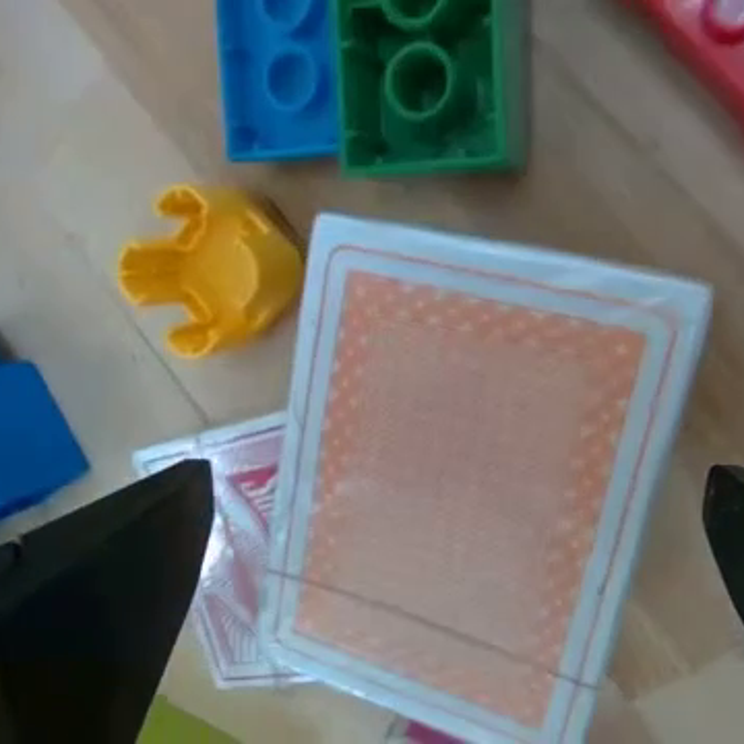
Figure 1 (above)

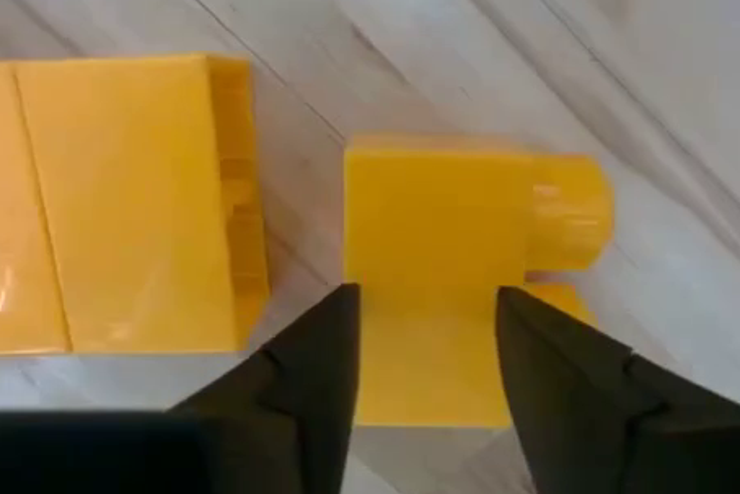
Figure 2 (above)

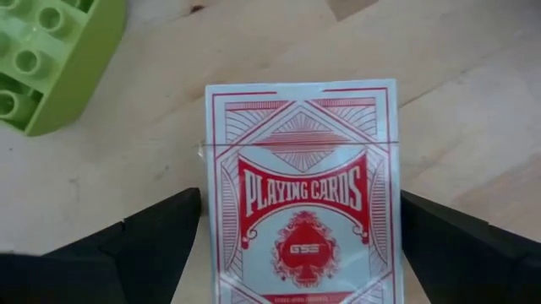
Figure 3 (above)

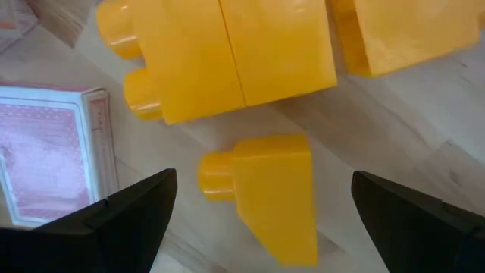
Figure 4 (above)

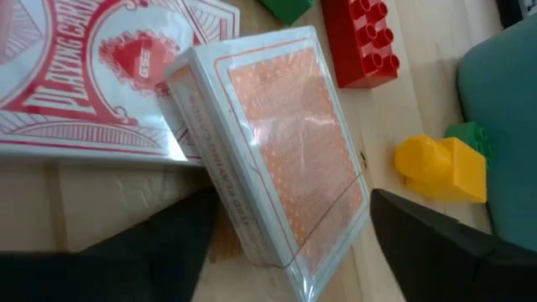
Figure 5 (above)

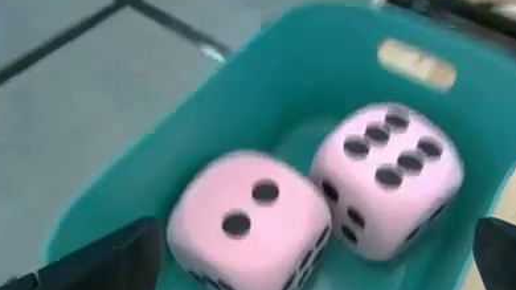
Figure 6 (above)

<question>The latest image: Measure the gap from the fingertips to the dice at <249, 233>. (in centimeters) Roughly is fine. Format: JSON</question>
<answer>{"result_cm": 14}</answer>
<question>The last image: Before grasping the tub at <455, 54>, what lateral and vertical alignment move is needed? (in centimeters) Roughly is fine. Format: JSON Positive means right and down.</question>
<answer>{"right_cm": 11, "down_cm": -3}</answer>
